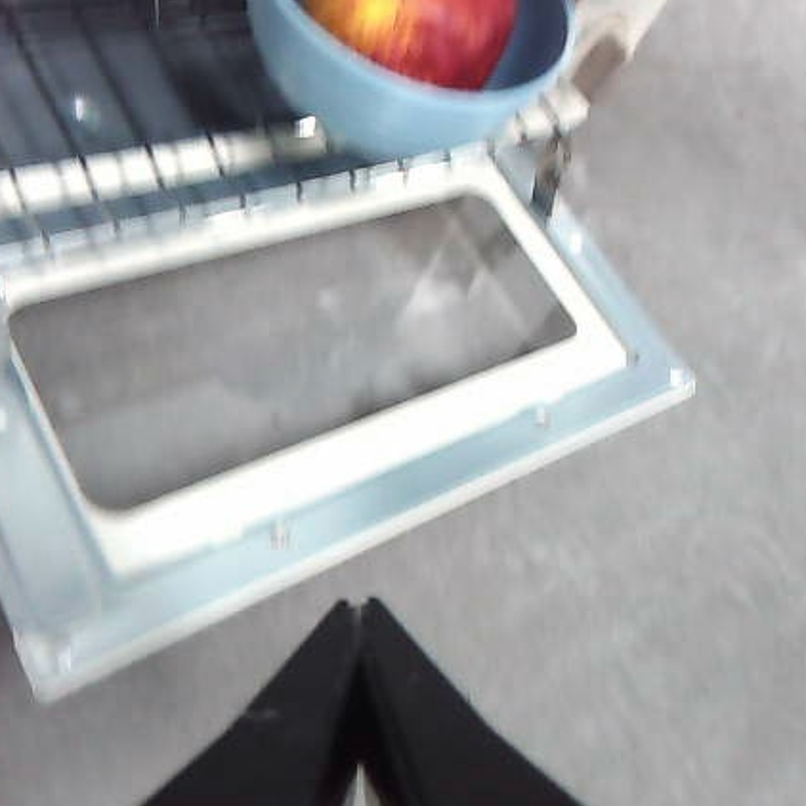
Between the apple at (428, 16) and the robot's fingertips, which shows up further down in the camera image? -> the robot's fingertips
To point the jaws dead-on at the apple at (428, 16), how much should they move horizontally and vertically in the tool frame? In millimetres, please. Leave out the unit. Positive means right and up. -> [25, 97]
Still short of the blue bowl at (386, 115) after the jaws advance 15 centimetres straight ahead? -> yes
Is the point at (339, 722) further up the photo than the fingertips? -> no
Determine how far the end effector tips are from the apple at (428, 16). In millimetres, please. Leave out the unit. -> 277
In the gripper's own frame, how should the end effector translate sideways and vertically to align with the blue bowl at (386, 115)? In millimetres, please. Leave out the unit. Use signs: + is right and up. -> [9, 62]
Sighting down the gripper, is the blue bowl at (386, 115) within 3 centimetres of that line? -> no
